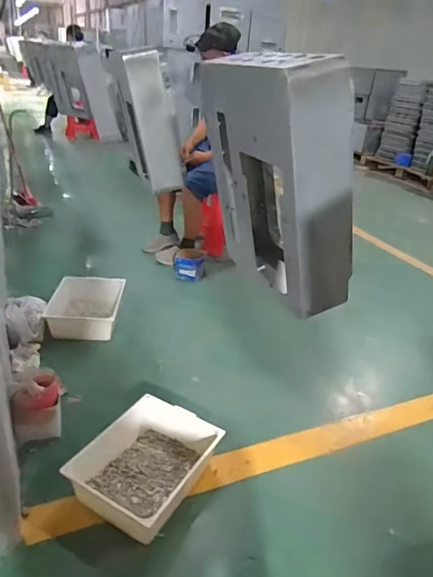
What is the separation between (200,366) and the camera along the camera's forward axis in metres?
1.633

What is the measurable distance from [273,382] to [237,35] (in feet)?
5.789

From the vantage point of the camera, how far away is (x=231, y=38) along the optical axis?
7.517 feet

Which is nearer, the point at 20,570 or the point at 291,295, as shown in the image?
the point at 291,295

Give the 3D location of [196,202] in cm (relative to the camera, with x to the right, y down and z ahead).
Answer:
(-11.2, -48.4, 252.2)

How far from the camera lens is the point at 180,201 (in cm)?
251.1

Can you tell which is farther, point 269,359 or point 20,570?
point 269,359

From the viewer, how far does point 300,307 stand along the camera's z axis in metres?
0.852

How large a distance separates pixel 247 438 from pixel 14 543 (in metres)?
0.760

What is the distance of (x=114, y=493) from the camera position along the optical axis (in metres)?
1.180

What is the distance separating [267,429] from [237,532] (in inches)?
18.35

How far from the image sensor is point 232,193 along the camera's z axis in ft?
3.327

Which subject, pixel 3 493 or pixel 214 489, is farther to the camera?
pixel 214 489

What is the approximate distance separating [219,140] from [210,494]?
915mm

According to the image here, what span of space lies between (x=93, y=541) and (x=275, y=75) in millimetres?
1062

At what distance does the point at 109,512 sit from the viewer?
110.2 cm

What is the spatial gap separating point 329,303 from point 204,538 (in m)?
0.683

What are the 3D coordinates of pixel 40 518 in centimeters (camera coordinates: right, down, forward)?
(-43.3, 56.5, 110.4)

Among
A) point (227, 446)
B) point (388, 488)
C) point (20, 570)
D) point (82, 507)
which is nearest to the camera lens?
point (20, 570)

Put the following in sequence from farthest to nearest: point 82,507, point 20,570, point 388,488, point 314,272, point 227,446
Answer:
point 227,446, point 388,488, point 82,507, point 20,570, point 314,272

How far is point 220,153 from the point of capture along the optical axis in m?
0.975

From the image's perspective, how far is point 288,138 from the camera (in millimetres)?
699

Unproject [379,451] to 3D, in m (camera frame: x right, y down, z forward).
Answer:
(0.499, 0.499, 1.374)
